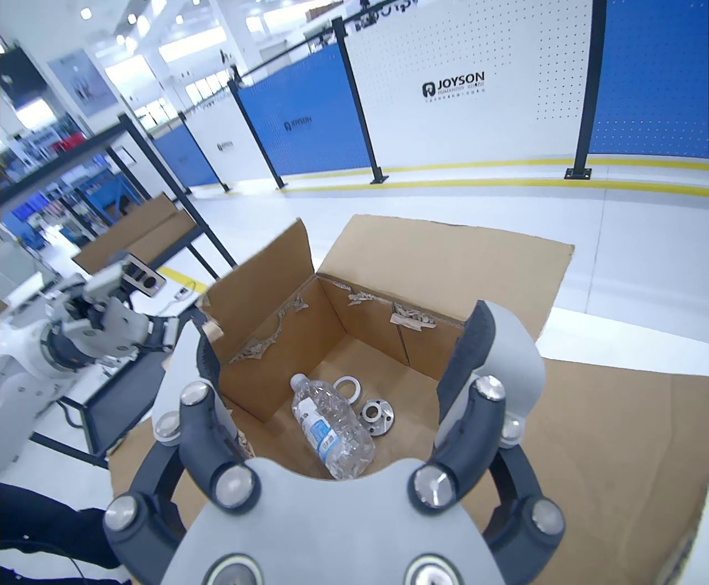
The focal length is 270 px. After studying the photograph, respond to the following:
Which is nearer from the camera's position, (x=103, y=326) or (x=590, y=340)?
(x=103, y=326)

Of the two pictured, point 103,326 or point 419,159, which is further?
point 419,159

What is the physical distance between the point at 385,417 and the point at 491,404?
1.161 ft

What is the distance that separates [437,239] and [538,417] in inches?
8.73

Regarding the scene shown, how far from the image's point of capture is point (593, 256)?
3.837 feet

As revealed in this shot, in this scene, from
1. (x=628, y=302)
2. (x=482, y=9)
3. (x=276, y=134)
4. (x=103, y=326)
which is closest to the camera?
(x=103, y=326)

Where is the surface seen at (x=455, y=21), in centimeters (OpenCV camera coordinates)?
(60.2, -153.1, 137.1)

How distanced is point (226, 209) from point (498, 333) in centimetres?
362.2

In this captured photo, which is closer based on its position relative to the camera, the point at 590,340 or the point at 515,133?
the point at 590,340

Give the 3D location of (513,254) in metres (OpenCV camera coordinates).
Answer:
(0.182, -0.043, 0.290)

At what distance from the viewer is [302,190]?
2827 mm

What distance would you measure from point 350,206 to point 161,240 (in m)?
1.652

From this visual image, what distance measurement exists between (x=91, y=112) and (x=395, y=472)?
169.91 inches

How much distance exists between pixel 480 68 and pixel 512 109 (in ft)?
1.025

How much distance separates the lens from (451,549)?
0.051 m

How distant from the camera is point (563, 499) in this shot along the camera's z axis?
15.7 centimetres

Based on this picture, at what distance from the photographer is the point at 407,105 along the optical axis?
6.092ft

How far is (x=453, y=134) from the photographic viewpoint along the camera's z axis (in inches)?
72.52

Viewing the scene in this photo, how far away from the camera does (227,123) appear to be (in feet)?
9.395

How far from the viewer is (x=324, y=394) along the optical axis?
412 mm

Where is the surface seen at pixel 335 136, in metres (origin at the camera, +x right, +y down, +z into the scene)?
(-0.105, -1.399, 2.332)

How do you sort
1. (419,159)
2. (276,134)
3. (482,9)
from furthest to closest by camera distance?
(276,134)
(419,159)
(482,9)

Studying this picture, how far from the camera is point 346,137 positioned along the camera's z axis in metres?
2.290
